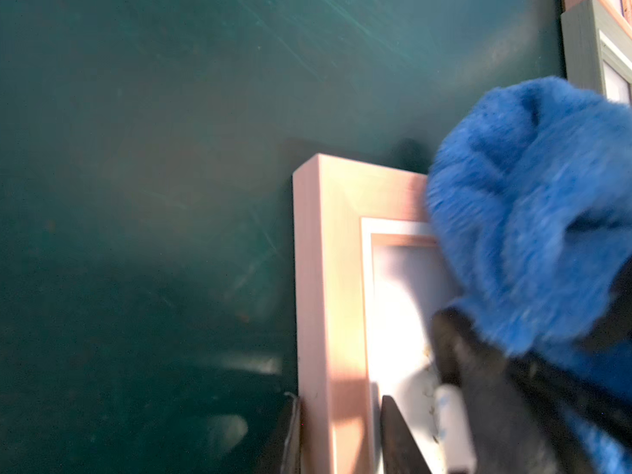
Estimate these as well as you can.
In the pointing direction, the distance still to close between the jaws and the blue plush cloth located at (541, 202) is 1.2cm.
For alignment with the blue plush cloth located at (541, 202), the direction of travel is right.
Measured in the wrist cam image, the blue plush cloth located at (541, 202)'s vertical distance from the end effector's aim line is 5.7cm up.
